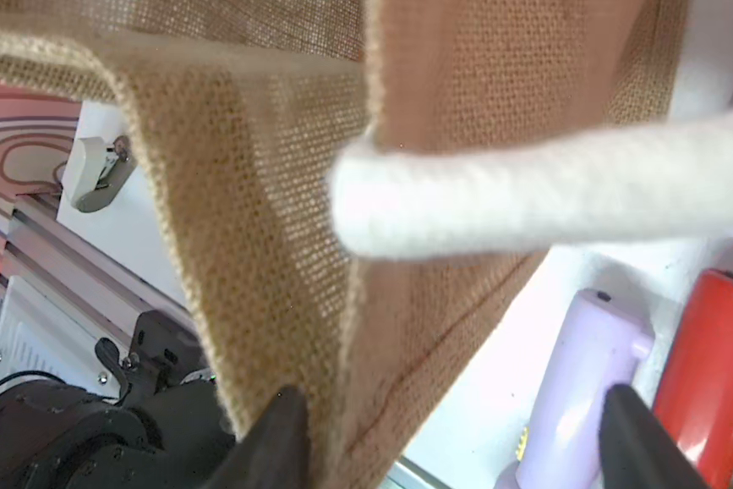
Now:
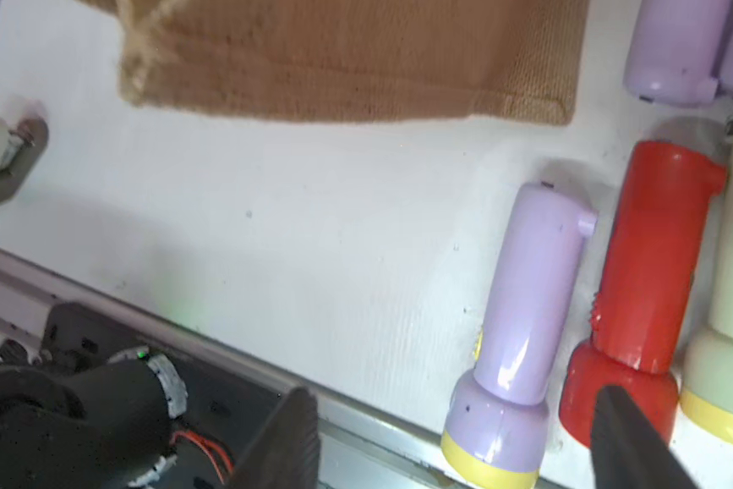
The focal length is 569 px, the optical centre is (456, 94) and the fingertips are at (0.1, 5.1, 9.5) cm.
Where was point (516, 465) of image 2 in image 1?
out of view
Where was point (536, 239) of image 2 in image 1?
[586, 357]
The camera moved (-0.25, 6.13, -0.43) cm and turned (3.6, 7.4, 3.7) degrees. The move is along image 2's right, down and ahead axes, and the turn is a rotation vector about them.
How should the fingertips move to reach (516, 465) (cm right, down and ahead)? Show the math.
In image 1: out of view, so can't triangulate
Estimated depth ≈ 24.4 cm
Right of the camera ≈ 2.6 cm
Down from the camera ≈ 14.9 cm
From the fingertips = (right, down, depth) - fingertips = (2.6, 14.9, 24.4) - (0.1, 5.1, 9.5) = (2.5, 9.8, 14.9) cm
Between the fingers? no
